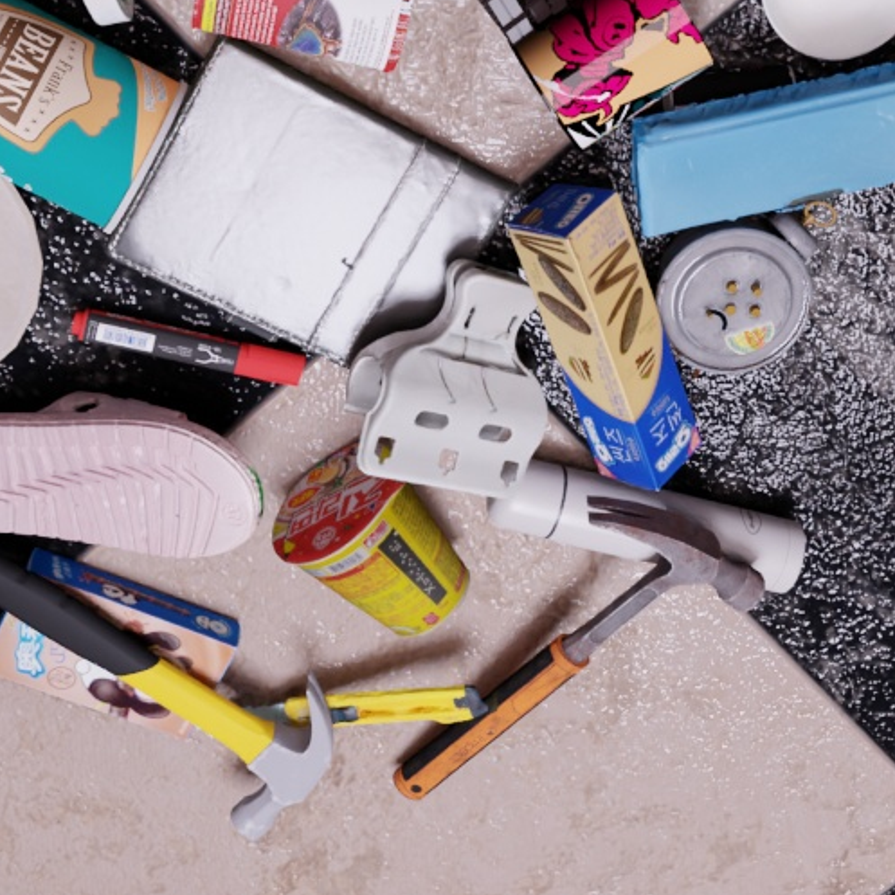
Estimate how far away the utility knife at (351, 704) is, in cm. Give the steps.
Edge pixels: (245, 708), (484, 704)
Real size across the view ≈ 16.9 cm
Size in the image = √((484 − 245)² + (708 − 704)²) = 239 px
Focal length ≈ 1650 px
Depth = focal length × real size ÷ size in the image = 1650 × 16.9 ÷ 239 = 116.7 cm
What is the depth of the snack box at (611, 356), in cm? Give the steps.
Edge pixels: (550, 187), (661, 487)
Real size across the view ≈ 20.7 cm
Size in the image = √((661 − 550)² + (487 − 187)²) = 320 px
Depth = focal length × real size ÷ size in the image = 1650 × 20.7 ÷ 320 = 106.7 cm
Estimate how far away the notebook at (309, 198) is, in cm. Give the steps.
Edge pixels: (158, 154), (442, 297)
Real size across the view ≈ 20.0 cm
Size in the image = √((442 − 158)² + (297 − 154)²) = 318 px
Depth = focal length × real size ÷ size in the image = 1650 × 20.0 ÷ 318 = 103.8 cm
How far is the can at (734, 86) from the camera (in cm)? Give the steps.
Edge pixels: (659, 105), (795, 75)
Real size across the view ≈ 8.8 cm
Size in the image = √((795 − 659)² + (105 − 75)²) = 139 px
Depth = focal length × real size ÷ size in the image = 1650 × 8.8 ÷ 139 = 104.5 cm
